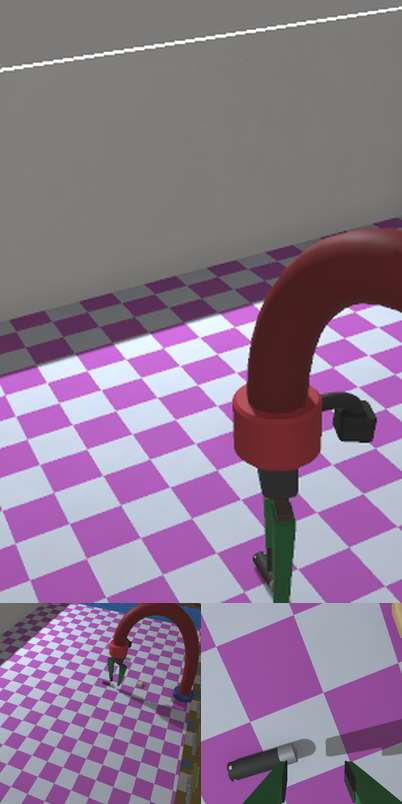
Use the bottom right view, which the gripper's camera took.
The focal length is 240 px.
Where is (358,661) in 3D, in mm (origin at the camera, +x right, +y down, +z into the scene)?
(42, -31, 175)

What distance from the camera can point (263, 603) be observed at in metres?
0.167

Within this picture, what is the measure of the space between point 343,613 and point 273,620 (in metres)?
0.049

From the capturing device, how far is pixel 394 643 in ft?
0.570

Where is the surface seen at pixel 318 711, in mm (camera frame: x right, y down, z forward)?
(13, 6, 180)

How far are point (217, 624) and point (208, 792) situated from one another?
12.7cm

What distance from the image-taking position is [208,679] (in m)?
0.174

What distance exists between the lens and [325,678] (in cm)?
17.6

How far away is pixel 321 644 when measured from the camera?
0.172 m

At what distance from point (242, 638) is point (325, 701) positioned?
0.075 metres

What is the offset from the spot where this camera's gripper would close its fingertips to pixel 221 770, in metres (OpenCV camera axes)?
(-0.071, 0.008, 0.029)

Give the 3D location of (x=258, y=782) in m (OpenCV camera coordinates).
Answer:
(-0.034, 0.062, 0.189)

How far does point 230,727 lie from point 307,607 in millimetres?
104

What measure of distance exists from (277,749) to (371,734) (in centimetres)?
7.2

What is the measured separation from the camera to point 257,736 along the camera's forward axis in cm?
18.2

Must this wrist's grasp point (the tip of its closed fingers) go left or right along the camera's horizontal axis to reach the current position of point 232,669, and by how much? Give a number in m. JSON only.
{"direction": "left", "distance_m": 0.059}

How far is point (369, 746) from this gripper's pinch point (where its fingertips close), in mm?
53

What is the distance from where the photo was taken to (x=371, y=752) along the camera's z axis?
0.187 meters

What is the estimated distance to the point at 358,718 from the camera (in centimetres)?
18.2

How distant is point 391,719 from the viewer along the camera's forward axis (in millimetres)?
183

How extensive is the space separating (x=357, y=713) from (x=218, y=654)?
0.111 m
